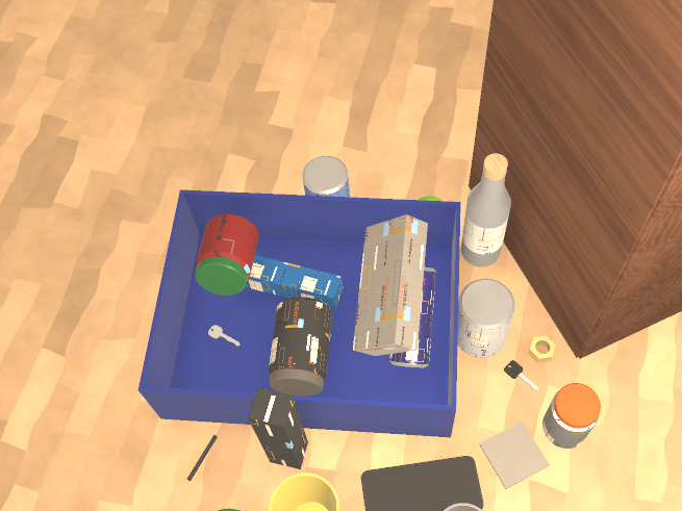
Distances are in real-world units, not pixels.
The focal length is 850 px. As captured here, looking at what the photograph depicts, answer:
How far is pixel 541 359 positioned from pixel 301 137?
53.0cm

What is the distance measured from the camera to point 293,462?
1119mm

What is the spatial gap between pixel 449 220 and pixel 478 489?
1.224ft

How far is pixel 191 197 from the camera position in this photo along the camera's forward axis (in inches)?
48.37

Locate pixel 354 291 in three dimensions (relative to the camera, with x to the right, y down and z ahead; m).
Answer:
(0.020, 0.054, 1.261)

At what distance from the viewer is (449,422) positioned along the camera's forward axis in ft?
3.586

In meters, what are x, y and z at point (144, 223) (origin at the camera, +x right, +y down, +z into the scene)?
(-0.309, -0.051, 1.342)

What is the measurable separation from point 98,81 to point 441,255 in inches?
26.75

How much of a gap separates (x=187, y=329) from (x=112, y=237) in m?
0.207

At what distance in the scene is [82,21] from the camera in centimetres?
155.3

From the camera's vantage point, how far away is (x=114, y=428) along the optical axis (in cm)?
118.8

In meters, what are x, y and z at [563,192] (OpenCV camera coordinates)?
(0.267, -0.076, 1.014)

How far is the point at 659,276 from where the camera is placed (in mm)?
1029

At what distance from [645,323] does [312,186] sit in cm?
50.3

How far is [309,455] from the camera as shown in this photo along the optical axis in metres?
1.154

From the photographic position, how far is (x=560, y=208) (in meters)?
1.042

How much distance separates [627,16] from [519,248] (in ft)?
1.744

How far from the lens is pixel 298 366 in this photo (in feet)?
3.710
